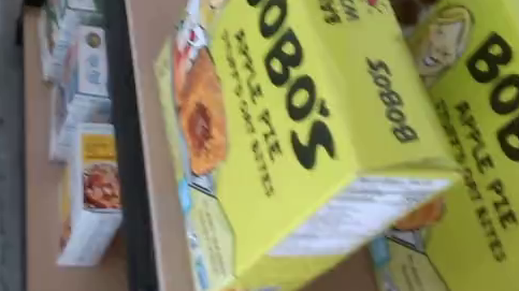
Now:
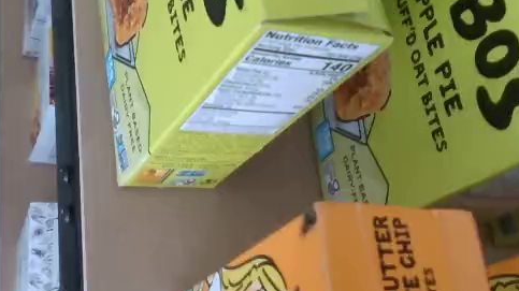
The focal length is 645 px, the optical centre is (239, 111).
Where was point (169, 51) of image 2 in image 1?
[254, 185]
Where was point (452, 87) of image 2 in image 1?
[505, 203]
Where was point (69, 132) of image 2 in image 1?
[146, 254]
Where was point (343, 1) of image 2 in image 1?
[421, 148]
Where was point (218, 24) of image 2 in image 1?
[309, 168]
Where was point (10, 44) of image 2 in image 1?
[36, 150]
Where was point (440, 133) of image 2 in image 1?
[498, 245]
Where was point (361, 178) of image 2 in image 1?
[421, 286]
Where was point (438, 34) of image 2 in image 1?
[487, 155]
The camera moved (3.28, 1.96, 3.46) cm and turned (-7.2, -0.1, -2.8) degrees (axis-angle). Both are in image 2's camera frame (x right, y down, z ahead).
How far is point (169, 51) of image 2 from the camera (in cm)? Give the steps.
Same point in image 1: (254, 185)
Lens distortion: small
Corrected for the turn = (254, 185) rotated by (7.2, 0.1, 2.8) degrees = (253, 104)
Disparity in x = 253 − 169 = 84 px
Pixels from centre = 253 − 239 = 14 px
Depth = (focal length × move right − pixels from centre × move ahead) ÷ disparity = (645 × 3.28 − 14 × 3.46) ÷ 84 = (2115.6 − 48.44) ÷ 84 = 2067.16 ÷ 84 = 24.6 cm
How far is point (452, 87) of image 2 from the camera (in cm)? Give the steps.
Same point in image 1: (505, 203)
Lens distortion: small
Corrected for the turn = (505, 203) rotated by (7.2, 0.1, 2.8) degrees = (501, 134)
Disparity in x = 501 − 452 = 49 px
Pixels from centre = 501 − 239 = 262 px
Depth = (focal length × move right − pixels from centre × move ahead) ÷ disparity = (645 × 3.28 − 262 × 3.46) ÷ 49 = (2115.6 − 906.52) ÷ 49 = 1209.08 ÷ 49 = 24.7 cm
